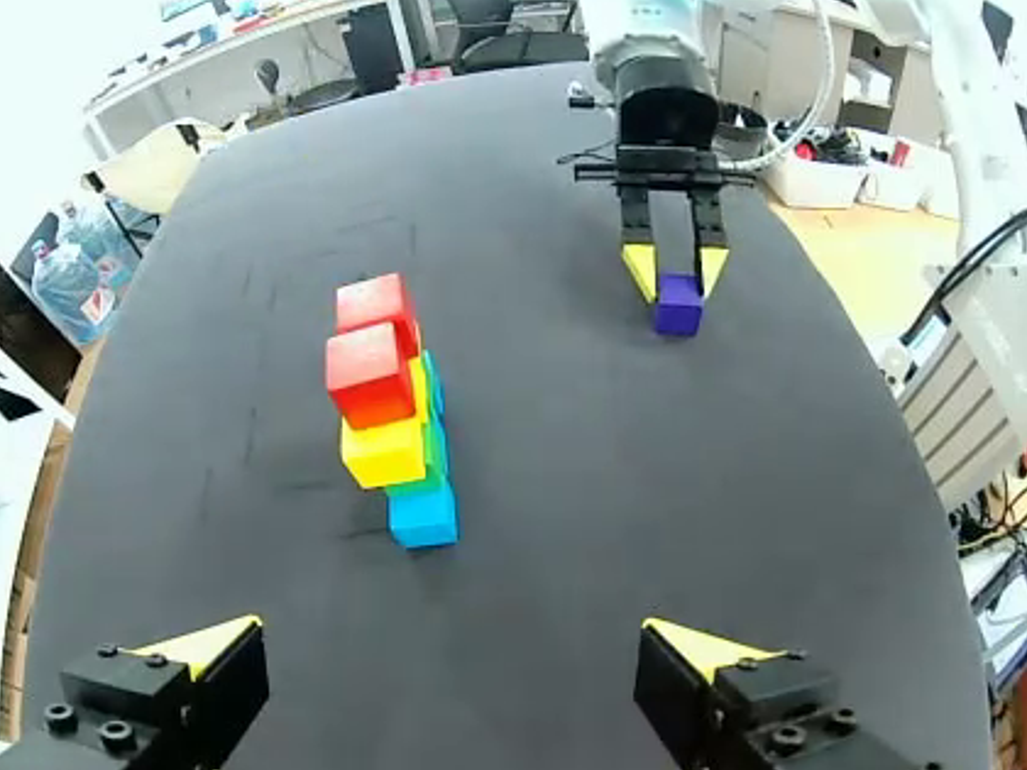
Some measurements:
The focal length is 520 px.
The camera's distance to the red cube seen at (368, 385) comes out to 8 inches.
The estimated depth of the purple cube seen at (678, 306) from the camera is 12 inches.
